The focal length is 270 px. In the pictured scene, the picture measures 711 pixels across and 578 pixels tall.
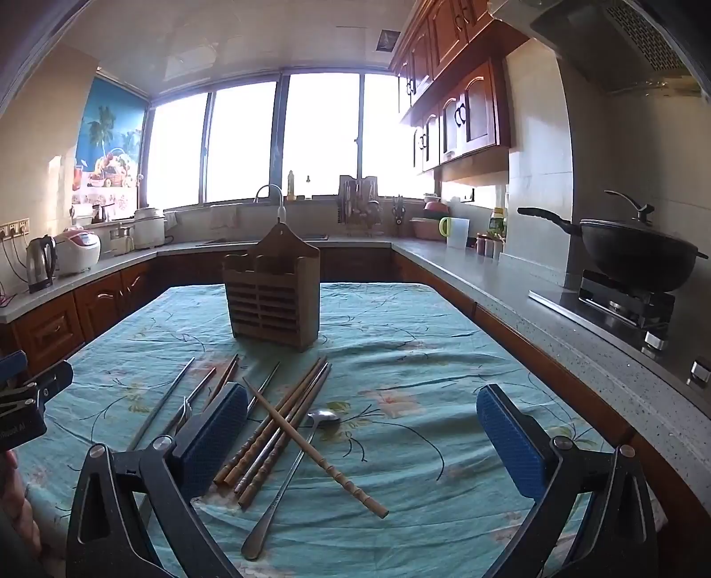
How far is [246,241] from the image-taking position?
5.312ft

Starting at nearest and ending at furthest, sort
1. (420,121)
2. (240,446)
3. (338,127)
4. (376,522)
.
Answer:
(376,522) → (240,446) → (420,121) → (338,127)

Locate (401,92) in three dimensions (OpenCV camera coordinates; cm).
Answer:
(29.4, -156.7, 155.5)

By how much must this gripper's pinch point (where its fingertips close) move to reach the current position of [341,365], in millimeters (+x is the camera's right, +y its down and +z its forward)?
(-28, 45, 235)

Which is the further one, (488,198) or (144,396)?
(488,198)

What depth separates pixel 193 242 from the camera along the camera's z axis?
1.654 m

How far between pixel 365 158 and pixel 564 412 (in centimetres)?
215.1

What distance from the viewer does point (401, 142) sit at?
6.350 feet

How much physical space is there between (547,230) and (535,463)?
850 mm

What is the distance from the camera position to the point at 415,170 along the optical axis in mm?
1782

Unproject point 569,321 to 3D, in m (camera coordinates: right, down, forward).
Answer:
(0.358, 0.028, 0.372)

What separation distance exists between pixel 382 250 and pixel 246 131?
159.0 cm

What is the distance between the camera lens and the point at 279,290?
0.378 m

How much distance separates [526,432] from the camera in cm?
6.8

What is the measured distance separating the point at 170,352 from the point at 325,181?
1.918m

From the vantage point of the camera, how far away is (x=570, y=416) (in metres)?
0.230

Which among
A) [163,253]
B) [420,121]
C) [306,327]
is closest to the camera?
[306,327]

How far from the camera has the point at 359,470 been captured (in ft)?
0.652

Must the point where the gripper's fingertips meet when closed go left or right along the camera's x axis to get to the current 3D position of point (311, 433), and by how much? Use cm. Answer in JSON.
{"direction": "left", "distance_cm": 4.8}

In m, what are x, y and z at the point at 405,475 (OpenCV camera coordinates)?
(0.036, 0.140, 0.192)

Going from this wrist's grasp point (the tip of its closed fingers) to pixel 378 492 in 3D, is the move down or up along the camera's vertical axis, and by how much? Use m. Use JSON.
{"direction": "down", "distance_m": 0.109}

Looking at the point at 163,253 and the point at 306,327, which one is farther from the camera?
the point at 163,253

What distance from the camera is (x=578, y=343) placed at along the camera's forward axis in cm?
28.9

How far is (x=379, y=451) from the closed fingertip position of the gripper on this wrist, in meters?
0.132

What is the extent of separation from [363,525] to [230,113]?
2.608m

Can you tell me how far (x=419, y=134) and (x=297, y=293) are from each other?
1795 millimetres
